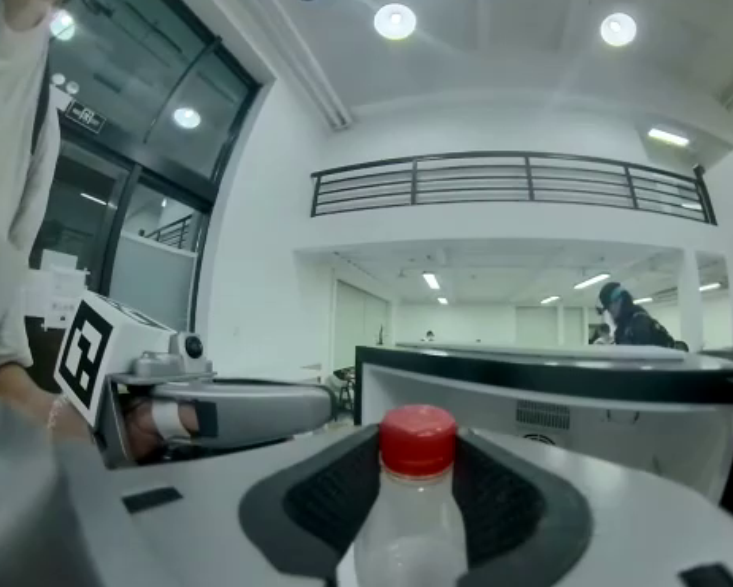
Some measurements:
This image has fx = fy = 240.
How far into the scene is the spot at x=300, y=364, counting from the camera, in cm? About 362.3 centimeters.
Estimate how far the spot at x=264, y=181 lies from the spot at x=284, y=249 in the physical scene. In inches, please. approx 36.8 inches
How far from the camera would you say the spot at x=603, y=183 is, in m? 2.104 meters from the camera.
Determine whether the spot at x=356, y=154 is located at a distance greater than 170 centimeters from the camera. Yes.
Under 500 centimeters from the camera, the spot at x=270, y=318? Yes.
